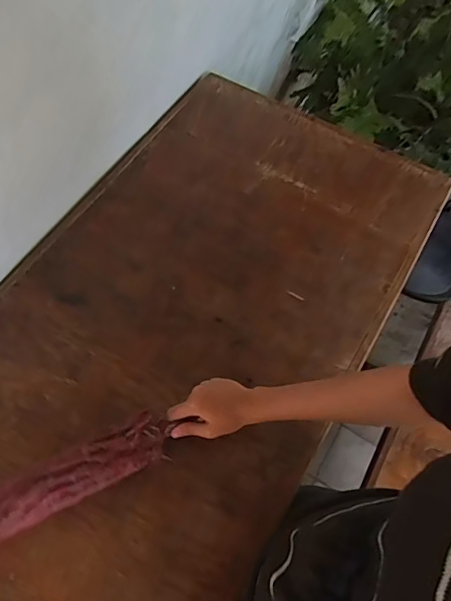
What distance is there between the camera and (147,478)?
60.4 centimetres

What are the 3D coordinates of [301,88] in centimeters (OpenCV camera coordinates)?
(25.6, -76.1, 190.2)

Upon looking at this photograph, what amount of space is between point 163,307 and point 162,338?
57mm

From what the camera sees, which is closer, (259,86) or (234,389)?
(234,389)

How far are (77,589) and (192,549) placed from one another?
0.505 feet

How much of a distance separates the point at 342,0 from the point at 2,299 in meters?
1.582

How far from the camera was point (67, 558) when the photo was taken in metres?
0.530

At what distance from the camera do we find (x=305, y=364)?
755 mm

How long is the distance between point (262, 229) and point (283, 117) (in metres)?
0.309

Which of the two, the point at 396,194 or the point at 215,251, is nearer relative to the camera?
the point at 215,251

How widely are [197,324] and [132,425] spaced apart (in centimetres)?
21.1

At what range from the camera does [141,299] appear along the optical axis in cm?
75.3

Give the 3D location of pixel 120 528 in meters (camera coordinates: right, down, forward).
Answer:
(-0.139, 0.301, 0.565)

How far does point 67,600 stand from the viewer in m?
0.508

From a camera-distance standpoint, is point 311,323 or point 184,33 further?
point 184,33

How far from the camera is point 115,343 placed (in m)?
0.706

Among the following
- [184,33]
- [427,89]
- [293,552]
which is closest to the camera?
[293,552]

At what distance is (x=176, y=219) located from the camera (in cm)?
85.2

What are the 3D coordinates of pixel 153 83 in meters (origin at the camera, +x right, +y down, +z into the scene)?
(-0.238, -0.663, 1.527)

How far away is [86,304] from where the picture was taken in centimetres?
72.6

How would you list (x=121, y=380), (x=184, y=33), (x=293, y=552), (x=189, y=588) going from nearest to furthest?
(x=293, y=552)
(x=189, y=588)
(x=121, y=380)
(x=184, y=33)

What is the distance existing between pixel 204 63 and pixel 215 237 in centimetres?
92.2

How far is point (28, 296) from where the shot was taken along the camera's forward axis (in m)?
0.722
